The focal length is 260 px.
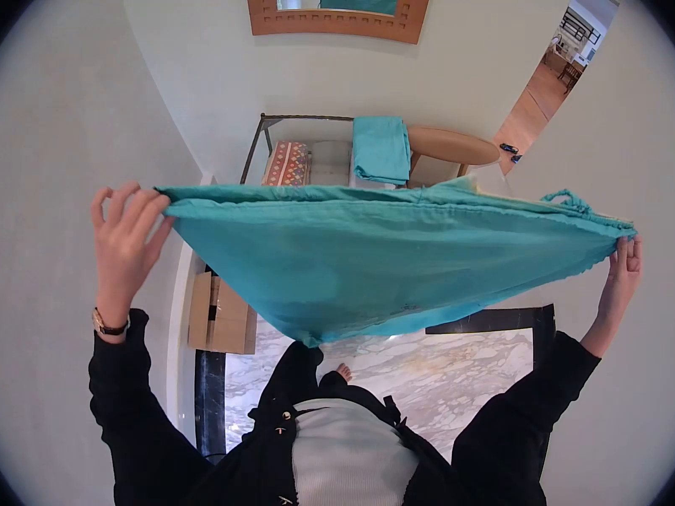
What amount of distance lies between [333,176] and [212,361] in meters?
1.302

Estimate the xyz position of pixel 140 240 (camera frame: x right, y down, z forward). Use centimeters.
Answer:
(-18.2, -1.3, 19.0)

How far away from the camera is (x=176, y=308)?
112.3 cm

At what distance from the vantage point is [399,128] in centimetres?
87.4

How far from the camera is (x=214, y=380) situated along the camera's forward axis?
1291mm

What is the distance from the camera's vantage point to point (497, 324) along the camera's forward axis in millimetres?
1491

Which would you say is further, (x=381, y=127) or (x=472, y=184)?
(x=381, y=127)

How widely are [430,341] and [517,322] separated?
771mm

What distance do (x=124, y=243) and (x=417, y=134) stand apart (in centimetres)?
104.0

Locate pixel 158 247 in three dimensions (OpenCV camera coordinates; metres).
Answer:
(-0.191, -0.007, 0.231)

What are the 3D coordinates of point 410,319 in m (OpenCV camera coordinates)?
(0.303, 0.275, 1.020)

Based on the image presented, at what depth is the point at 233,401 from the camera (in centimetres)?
125.2

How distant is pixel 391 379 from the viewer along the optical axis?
1.347 metres

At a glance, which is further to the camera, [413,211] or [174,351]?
[174,351]

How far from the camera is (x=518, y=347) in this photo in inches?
58.07

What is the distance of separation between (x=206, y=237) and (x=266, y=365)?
127.6cm

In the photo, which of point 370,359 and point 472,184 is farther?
point 370,359

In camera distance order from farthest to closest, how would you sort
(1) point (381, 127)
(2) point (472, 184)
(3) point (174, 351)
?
(3) point (174, 351)
(1) point (381, 127)
(2) point (472, 184)

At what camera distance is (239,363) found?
1335 mm

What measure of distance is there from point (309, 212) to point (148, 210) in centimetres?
15.4

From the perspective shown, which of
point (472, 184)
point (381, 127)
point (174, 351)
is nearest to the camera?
point (472, 184)

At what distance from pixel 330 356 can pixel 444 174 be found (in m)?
1.168

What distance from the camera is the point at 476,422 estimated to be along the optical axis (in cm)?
34.5
